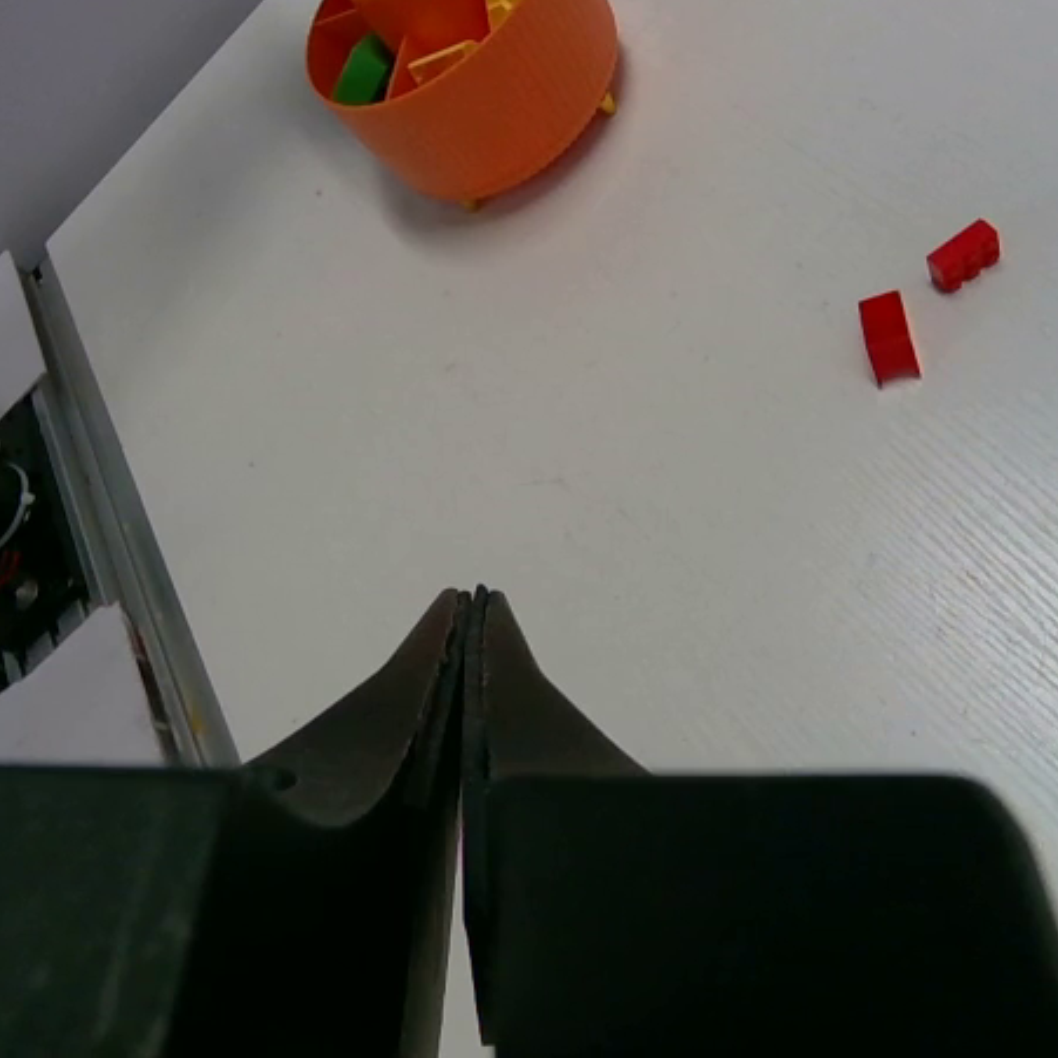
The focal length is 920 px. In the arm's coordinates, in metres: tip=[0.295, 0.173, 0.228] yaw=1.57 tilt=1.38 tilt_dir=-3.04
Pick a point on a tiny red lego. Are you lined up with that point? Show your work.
Tiny red lego: pixel (972, 249)
Going straight down, the gripper lands at: (790, 804)
Offset right in the image ≈ 0.098 m
Offset up in the image ≈ 0.190 m
Image right, in the arm's axes = (cos(yaw), sin(yaw)) = (cos(1.57), sin(1.57)) = (0.001, 1.000)
Image up, in the arm's axes = (-sin(yaw), cos(yaw)) = (-1.000, 0.001)
Move = offset right * image right + offset up * image up = 0.098 * (0.001, 1.000) + 0.190 * (-1.000, 0.001) = (-0.190, 0.098) m
New position = tip + move = (0.295, 0.173) + (-0.190, 0.098) = (0.105, 0.271) m
Length of the move = sqrt((-0.190)^2 + 0.098^2) = 0.214 m
Lined up (within 0.02 m)? 0.214 >= 0.02, so no
